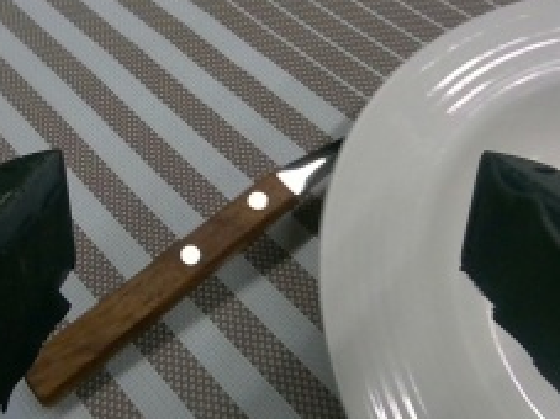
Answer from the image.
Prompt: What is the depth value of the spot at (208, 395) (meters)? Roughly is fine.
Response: 0.16 meters.

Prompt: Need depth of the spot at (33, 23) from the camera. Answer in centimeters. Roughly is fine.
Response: 24 centimeters.

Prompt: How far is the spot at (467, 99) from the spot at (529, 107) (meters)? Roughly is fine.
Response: 0.02 meters.

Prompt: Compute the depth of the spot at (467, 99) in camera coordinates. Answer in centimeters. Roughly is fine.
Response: 18 centimeters.

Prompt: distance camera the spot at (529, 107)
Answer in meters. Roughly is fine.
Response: 0.18 meters.

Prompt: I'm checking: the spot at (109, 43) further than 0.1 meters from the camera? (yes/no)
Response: Yes.

